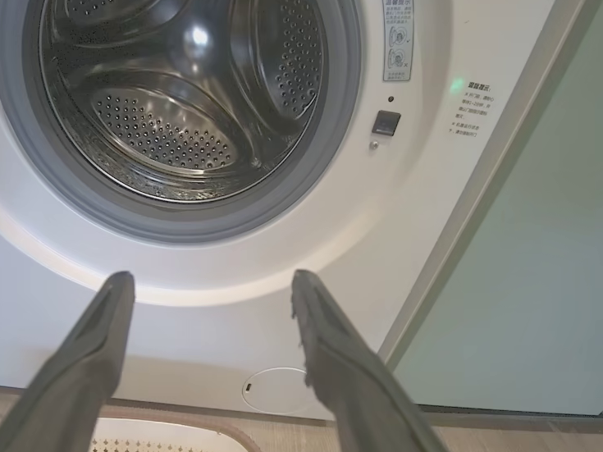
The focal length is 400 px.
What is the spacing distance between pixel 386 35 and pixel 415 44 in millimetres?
28

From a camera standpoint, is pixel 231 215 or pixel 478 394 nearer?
pixel 231 215

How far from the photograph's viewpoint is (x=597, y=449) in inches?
31.16

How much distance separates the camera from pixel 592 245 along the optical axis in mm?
522

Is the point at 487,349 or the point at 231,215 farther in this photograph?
the point at 487,349

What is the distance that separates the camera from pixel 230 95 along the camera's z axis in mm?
385

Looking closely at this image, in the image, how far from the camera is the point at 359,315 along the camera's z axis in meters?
0.518

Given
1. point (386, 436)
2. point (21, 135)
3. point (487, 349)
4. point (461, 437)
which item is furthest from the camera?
point (461, 437)

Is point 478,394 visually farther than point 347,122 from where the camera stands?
Yes

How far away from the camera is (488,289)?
53.2cm

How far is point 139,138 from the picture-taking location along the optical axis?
1.277 ft

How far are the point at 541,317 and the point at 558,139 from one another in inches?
10.11

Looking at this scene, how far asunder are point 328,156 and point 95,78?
23.7 cm

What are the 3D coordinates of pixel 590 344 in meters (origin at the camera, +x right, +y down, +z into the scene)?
(0.398, 0.165, 0.628)

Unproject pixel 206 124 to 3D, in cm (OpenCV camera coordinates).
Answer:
(-9.3, -10.0, 39.2)

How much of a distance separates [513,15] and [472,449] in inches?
25.78

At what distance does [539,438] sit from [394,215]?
1.968 ft

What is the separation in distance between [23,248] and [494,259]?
533 mm

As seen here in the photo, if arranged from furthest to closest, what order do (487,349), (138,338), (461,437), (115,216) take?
1. (461,437)
2. (487,349)
3. (138,338)
4. (115,216)

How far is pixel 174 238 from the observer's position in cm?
44.5

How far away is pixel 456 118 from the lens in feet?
1.305

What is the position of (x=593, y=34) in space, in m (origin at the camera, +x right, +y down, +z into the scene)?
(0.246, -0.163, 0.385)

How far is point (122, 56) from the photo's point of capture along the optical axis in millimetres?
353
